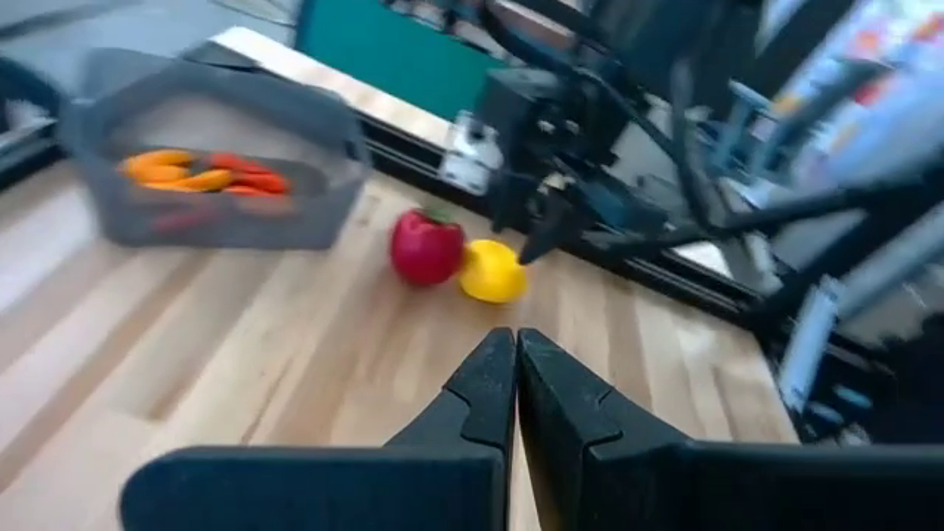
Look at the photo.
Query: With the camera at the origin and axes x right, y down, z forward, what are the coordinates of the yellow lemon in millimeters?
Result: (16, 10, 427)
